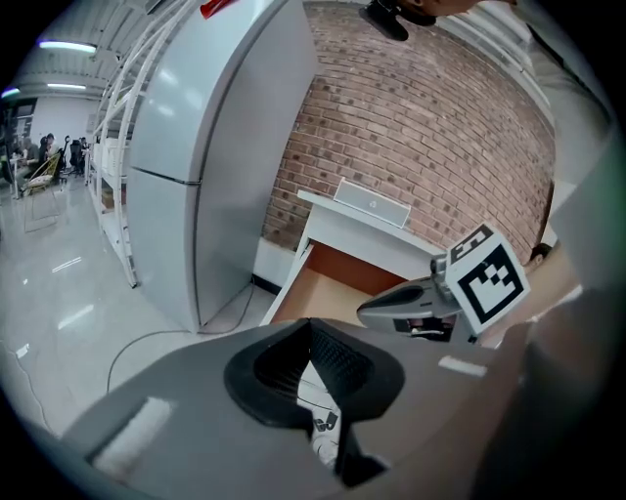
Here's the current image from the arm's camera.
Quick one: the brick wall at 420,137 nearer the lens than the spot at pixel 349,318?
No.

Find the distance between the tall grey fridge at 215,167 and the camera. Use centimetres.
Roughly 36.3 cm from the viewpoint.

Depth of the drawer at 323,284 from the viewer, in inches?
Roughly 16.5 in from the viewpoint.

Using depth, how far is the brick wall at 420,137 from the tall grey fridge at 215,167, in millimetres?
About 994 mm.

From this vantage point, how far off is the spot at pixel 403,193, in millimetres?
Roughly 708 mm from the viewpoint.

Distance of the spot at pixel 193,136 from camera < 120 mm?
No.

